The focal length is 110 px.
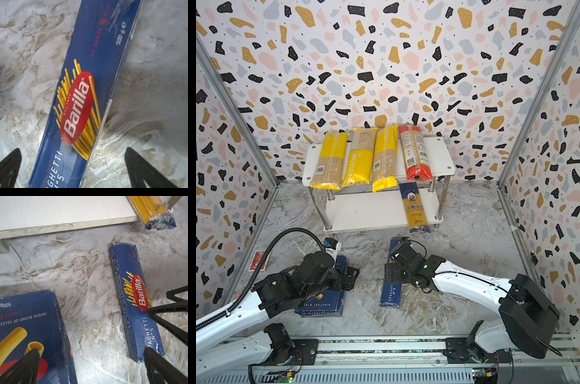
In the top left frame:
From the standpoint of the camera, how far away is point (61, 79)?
13.0cm

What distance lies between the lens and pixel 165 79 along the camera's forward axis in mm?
153

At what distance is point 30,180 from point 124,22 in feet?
0.723

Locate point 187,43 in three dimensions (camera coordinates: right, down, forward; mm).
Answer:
(110, -57, 152)

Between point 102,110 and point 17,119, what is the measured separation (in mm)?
155

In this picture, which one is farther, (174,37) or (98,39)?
(174,37)

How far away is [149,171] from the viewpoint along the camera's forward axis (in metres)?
0.076

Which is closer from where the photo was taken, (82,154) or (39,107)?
(82,154)

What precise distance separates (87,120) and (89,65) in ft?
0.189

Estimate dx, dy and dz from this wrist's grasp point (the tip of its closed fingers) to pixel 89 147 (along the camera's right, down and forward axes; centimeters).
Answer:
(1.2, 0.8, 3.0)

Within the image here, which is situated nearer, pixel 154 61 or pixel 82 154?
pixel 82 154

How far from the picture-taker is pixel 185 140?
0.496ft

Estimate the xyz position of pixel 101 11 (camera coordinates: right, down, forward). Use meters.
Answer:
(0.008, -0.086, 0.122)

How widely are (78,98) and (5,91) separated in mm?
159

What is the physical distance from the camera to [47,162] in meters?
0.125

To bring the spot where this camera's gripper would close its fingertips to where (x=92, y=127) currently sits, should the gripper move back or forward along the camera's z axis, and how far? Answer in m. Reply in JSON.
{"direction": "forward", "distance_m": 0.029}

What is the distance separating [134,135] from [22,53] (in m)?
0.218

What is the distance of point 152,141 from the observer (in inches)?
6.03

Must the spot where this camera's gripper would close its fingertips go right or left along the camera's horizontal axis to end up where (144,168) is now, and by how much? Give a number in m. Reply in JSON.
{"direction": "right", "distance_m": 0.051}

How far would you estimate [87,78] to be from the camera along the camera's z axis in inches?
4.69

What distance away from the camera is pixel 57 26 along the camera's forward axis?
0.165 m

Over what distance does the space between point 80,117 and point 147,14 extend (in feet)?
0.505

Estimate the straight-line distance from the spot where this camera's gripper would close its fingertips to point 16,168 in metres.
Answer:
0.049

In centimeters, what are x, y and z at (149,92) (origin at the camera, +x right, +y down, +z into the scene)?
(7.0, -0.2, 15.4)

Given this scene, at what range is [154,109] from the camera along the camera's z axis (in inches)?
6.05
